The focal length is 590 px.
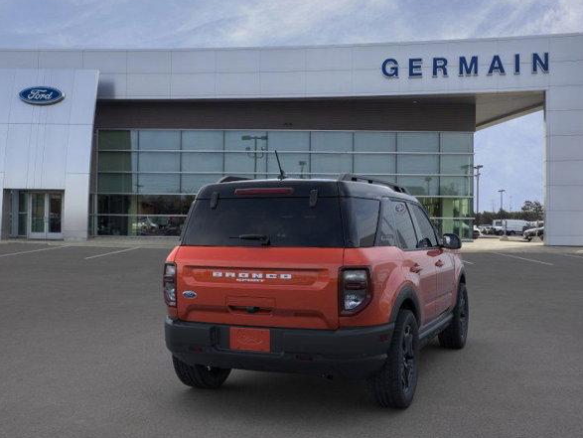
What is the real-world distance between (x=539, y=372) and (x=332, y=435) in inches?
102

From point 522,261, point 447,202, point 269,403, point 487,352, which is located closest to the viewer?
point 269,403

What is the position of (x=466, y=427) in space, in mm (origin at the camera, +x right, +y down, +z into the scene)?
(1222, 1458, 4060)

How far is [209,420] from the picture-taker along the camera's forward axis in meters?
4.24

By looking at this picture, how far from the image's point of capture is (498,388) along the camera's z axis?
4.99 metres

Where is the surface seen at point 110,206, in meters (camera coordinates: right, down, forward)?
(-9.42, -0.67, 30.73)

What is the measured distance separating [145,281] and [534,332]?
27.7 ft

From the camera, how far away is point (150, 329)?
24.8 feet

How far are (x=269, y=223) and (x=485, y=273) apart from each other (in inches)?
475

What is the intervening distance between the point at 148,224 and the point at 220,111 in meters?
6.93

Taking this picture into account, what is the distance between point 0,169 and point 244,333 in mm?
28127

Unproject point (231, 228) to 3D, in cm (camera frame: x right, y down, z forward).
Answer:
(-45, 8, 446)

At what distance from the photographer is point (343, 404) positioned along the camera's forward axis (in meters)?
4.58

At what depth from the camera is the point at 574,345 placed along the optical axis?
6700mm

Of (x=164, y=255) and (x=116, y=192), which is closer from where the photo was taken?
(x=164, y=255)

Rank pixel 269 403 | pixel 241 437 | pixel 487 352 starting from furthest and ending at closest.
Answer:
pixel 487 352
pixel 269 403
pixel 241 437

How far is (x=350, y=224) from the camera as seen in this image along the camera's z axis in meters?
4.18

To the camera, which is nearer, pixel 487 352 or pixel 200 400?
pixel 200 400

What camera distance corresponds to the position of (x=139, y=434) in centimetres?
396

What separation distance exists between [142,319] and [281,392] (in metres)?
3.95

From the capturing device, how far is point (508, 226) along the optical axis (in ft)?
186

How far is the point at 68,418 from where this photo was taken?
427 centimetres

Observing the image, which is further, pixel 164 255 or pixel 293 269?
pixel 164 255
